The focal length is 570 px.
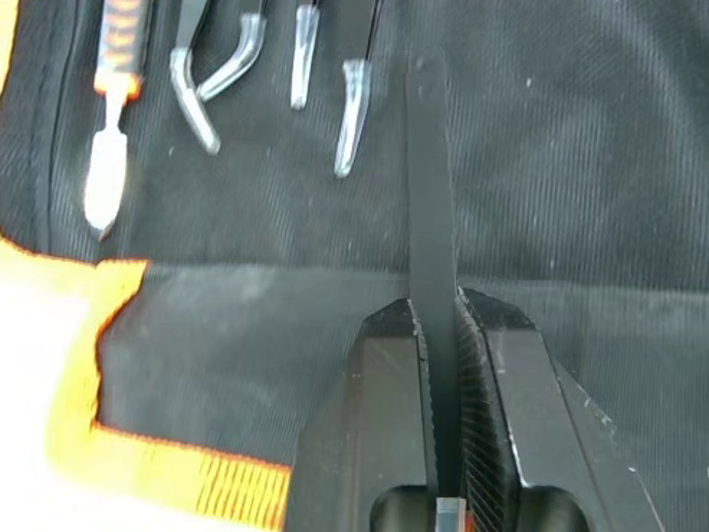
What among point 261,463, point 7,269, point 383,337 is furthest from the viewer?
point 7,269

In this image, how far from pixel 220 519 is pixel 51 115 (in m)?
0.108

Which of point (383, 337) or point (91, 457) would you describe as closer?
point (383, 337)

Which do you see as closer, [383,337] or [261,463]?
[383,337]

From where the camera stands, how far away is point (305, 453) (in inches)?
2.53

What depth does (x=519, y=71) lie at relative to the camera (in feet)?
0.392

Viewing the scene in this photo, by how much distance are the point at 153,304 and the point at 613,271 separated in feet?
0.315

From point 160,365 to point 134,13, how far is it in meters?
0.088

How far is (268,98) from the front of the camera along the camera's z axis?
0.449 feet

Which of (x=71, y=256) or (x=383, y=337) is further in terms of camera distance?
(x=71, y=256)

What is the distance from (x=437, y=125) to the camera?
120 millimetres

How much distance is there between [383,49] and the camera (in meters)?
0.129

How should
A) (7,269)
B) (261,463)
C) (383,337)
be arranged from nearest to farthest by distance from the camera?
(383,337) < (261,463) < (7,269)

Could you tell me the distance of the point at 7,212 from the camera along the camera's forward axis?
14.2 centimetres

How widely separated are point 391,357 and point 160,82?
108mm

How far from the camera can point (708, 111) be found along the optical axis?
0.108 m

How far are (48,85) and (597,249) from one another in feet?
0.453

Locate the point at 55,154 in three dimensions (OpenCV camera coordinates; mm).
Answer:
(-75, -28, 146)

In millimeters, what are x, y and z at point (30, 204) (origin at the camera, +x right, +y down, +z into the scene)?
(-80, -15, 143)

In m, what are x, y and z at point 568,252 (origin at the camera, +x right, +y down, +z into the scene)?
(0.042, -0.003, 0.108)

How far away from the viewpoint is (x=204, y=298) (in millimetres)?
123

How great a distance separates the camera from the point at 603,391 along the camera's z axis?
0.100m

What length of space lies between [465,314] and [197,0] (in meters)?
0.110
